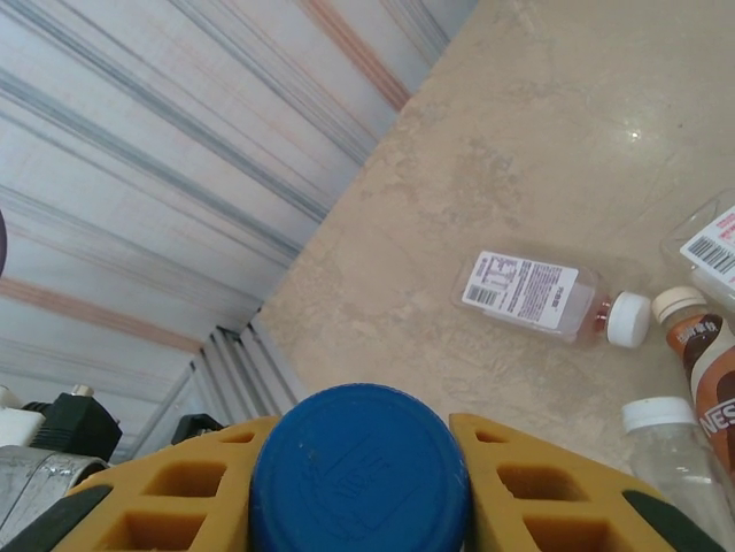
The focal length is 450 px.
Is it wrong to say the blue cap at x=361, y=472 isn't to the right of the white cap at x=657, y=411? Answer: no
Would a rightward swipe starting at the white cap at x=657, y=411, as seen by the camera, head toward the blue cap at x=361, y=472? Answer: no
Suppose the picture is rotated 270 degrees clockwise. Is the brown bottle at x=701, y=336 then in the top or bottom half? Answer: top
